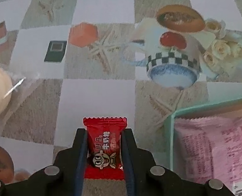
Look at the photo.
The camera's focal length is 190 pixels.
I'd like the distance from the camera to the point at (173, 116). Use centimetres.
12.8 centimetres
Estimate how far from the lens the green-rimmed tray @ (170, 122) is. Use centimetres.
12.7 centimetres
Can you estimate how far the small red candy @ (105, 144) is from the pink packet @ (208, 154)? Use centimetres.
6.6 centimetres
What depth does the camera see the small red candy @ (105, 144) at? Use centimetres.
11.6 centimetres
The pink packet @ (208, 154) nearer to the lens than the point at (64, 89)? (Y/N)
Y
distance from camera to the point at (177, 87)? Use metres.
0.165 metres
